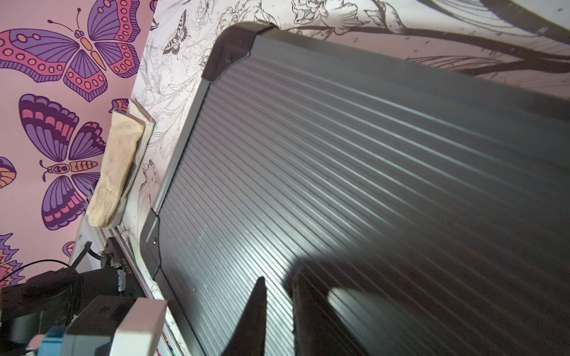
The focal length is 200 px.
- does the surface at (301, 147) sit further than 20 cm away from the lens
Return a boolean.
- false
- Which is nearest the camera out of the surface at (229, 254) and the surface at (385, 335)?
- It's the surface at (385, 335).
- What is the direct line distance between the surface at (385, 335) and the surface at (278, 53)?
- It comes to 13.8 cm.
